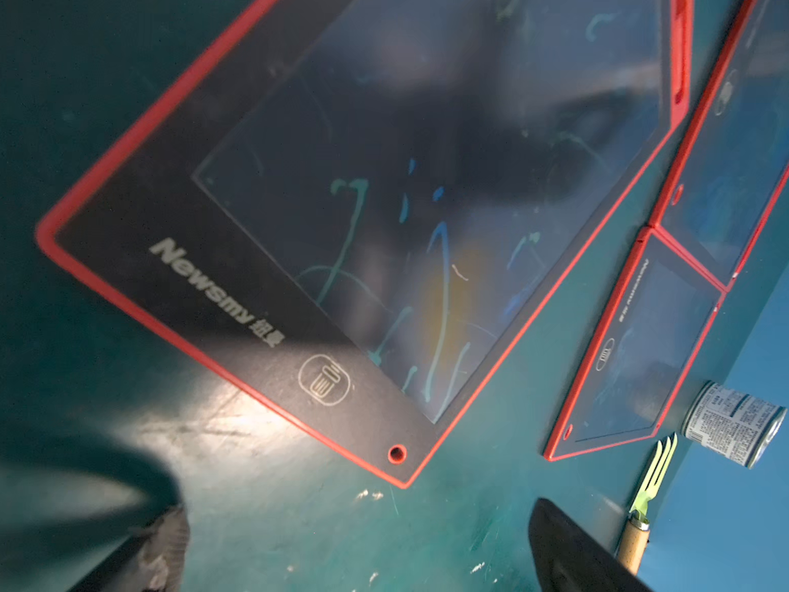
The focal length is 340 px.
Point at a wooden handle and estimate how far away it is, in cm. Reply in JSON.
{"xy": [635, 533], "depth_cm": 39.7}
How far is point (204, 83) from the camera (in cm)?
6.9
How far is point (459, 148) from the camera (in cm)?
10.8
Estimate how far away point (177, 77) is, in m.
0.067
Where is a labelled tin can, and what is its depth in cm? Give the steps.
Location: (733, 423)
Endpoints: (718, 451), (747, 394)
Size in the image = sqrt((747 - 718)**2 + (451 - 394)**2) = 64 px
Actual size ~ 6.7 cm
Distance = focal length * actual size / size in the image = 340 * 6.7 / 64 = 35.6 cm
